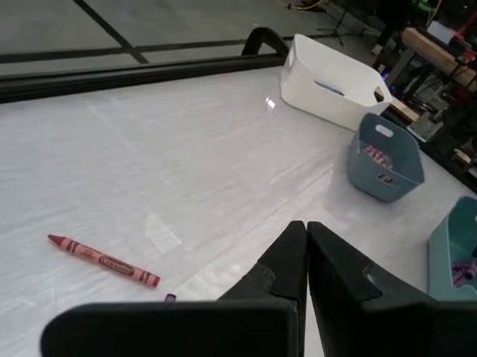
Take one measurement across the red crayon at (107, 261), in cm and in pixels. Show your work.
Actual size ≈ 9.5 cm
Opposite edges: (48, 236), (157, 283)
Size in the image = √((157 - 48)² + (283 - 236)²) = 119 px
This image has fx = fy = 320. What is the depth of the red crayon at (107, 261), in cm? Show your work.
Distance from the camera = focal length × actual size / size in the image = 320 × 9.5 / 119 = 25.5 cm
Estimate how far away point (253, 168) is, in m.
0.432
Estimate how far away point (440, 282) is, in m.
0.385
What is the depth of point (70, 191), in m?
0.295
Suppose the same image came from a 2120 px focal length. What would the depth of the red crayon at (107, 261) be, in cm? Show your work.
Distance from the camera = focal length × actual size / size in the image = 2120 × 9.5 / 119 = 169.2 cm
